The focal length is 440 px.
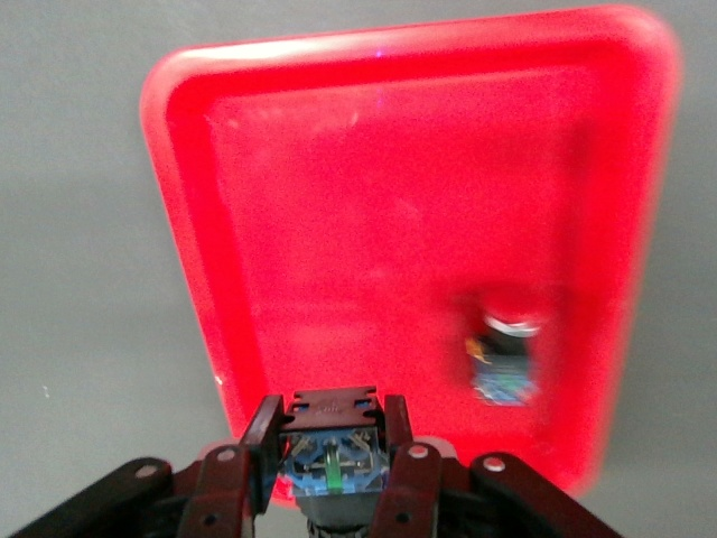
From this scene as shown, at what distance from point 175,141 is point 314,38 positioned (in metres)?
0.092

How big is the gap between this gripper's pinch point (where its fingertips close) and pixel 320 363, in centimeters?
15.8

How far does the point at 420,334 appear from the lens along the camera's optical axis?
30.5 centimetres

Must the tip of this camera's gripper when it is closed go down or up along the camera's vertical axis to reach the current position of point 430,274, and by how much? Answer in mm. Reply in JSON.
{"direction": "up", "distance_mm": 62}

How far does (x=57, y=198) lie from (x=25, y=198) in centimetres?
2.2

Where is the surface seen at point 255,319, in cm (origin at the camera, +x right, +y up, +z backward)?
(-7.5, -3.3, -30.7)

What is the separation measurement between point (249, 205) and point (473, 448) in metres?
0.257

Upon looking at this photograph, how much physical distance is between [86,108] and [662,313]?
0.382m

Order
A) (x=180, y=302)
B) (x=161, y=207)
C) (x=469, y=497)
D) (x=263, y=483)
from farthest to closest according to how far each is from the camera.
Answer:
(x=180, y=302) > (x=161, y=207) > (x=263, y=483) > (x=469, y=497)

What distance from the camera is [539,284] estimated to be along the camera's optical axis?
0.283 m

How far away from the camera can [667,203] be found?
0.835ft

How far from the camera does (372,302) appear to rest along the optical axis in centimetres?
29.6

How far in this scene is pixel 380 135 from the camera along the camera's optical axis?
24.7 centimetres

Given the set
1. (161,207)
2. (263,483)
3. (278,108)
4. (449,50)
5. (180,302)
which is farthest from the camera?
(180,302)

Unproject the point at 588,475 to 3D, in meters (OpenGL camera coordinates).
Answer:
(0.171, -0.152, -0.324)

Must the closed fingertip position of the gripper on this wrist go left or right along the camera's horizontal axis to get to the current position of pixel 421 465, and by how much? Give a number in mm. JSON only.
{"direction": "right", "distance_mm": 26}

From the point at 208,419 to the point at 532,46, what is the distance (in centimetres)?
34.0

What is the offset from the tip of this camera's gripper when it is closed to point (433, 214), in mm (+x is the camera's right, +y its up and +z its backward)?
(54, 98, -102)

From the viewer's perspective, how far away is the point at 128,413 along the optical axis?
35.3cm

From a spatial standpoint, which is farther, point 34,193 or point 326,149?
point 34,193

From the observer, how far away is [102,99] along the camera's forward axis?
247mm

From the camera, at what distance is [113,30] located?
23.1 cm

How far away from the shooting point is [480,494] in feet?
0.345

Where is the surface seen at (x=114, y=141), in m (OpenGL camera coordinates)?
(-0.147, 0.079, -0.257)

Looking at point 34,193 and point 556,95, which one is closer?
point 556,95

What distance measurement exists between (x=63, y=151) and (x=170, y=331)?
5.30 inches

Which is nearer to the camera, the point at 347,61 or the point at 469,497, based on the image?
the point at 469,497
